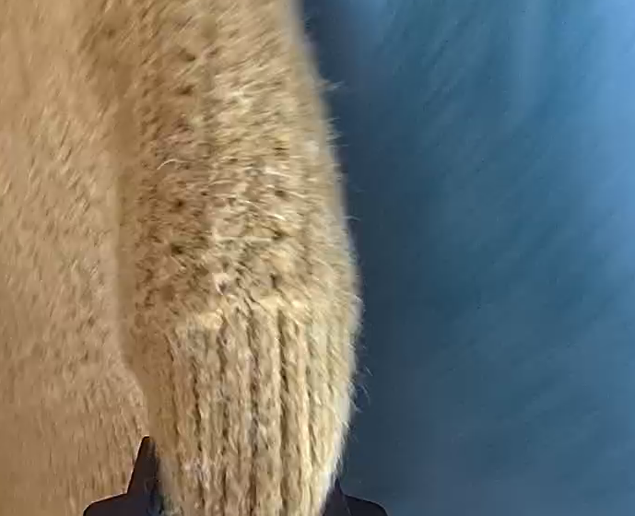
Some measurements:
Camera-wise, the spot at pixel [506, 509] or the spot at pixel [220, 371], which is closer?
spot at pixel [220, 371]

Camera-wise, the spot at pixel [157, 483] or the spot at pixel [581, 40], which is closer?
spot at pixel [157, 483]

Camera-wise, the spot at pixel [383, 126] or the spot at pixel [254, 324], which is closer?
spot at pixel [254, 324]

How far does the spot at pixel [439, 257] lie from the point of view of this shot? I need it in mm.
135

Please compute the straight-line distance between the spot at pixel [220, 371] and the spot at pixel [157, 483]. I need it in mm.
24

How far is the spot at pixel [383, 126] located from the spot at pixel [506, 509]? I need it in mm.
101

